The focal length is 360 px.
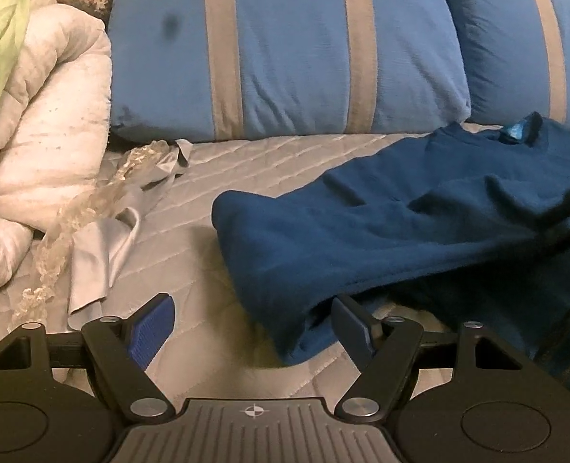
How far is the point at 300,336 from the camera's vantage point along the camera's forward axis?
17.4cm

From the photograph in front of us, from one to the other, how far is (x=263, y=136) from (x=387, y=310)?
14.93 inches

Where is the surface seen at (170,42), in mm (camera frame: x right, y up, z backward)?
(-161, 272, -440)

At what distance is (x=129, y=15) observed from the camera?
431 mm

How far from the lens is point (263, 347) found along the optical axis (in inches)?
8.65

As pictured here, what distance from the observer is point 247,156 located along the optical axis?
19.38 inches

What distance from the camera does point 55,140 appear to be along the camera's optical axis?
0.332m

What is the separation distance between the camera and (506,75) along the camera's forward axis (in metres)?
0.481

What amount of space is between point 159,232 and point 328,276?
0.225 meters

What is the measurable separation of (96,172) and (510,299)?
44.0 cm

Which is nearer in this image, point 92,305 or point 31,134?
point 92,305

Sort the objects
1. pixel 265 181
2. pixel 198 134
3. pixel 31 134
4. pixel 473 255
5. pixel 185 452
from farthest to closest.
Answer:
pixel 198 134 > pixel 265 181 > pixel 31 134 > pixel 473 255 > pixel 185 452

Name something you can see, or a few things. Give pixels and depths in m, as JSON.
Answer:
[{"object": "quilted bed", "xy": [257, 169], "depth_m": 0.458}, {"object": "dark blue sweater", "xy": [426, 226], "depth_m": 0.263}]

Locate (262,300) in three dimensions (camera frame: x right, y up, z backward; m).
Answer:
(-0.012, -0.037, -0.187)

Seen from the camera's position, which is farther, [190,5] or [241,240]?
[190,5]

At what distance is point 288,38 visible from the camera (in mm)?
455

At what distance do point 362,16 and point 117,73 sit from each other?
37.6 centimetres

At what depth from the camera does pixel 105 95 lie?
411mm
